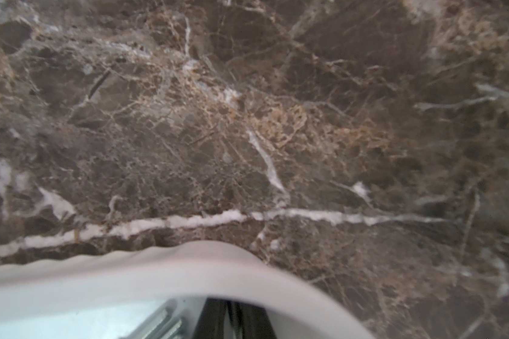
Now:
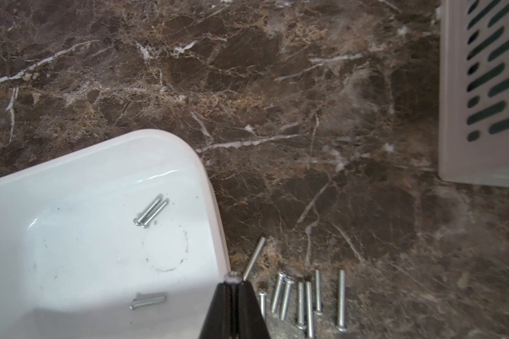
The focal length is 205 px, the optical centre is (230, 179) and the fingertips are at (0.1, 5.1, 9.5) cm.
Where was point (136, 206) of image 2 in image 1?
[117, 324]
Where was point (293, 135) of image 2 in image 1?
[436, 219]
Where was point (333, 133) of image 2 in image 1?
[499, 229]
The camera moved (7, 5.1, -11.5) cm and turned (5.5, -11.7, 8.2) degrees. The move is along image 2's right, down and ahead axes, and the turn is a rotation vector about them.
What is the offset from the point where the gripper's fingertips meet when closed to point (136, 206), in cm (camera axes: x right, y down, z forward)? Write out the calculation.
Same point in image 1: (117, 324)
Lens distortion: small
Corrected for the turn = (117, 324) rotated by (-5.5, 11.7, -8.2) degrees = (183, 355)
Disparity in y = 355 − 206 = 149 px
Pixels from centre = 355 − 179 = 176 px
Depth = (focal length × move down − pixels from centre × move ahead) ÷ disparity = (205 × 5.1 − 176 × (-11.5)) ÷ 149 = (1045.5 − (-2024)) ÷ 149 = 3069.5 ÷ 149 = 20.6 cm
Right of the camera = (x − centre x) × depth ÷ focal length = (136 − 230) × 20.6 ÷ 205 = -9.4 cm
Down from the camera = (y − centre y) × depth ÷ focal length = (206 − 179) × 20.6 ÷ 205 = 2.7 cm
From the fingertips = (right, down, depth) − fingertips = (-9.4, 2.7, 20.6) − (0.1, 5.1, 9.5) = (-9.5, -2.4, 11.1) cm
Would closing now pinch that exact spot? no
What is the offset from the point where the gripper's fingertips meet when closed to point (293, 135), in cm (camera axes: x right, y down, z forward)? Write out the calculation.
Same point in image 1: (436, 219)
Lens distortion: small
Corrected for the turn = (436, 219) rotated by (-5.5, 11.7, -8.2) degrees = (557, 212)
Disparity in x = 557 − 293 = 264 px
Pixels from centre = 557 − 230 = 327 px
Depth = (focal length × move right − pixels from centre × move ahead) ÷ disparity = (205 × 7 − 327 × (-11.5)) ÷ 264 = (1435 − (-3760.5)) ÷ 264 = 5195.5 ÷ 264 = 19.7 cm
Right of the camera ≈ 6.1 cm
Down from the camera ≈ -3.9 cm
From the fingertips = (right, down, depth) − fingertips = (6.1, -3.9, 19.7) − (0.1, 5.1, 9.5) = (6.0, -9.0, 10.2) cm
Would closing now pinch that exact spot? no
